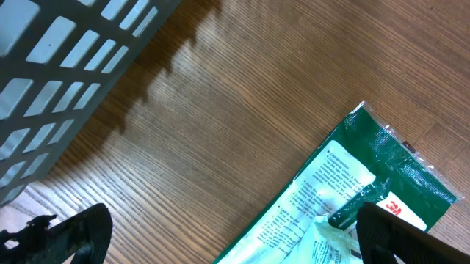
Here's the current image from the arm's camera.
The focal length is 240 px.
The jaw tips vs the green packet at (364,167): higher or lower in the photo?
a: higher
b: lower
b
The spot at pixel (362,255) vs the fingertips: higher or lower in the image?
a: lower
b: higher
a
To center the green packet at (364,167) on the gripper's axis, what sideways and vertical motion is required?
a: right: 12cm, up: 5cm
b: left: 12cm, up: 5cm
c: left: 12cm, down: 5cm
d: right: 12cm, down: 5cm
d
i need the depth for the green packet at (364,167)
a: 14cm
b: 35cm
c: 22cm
c
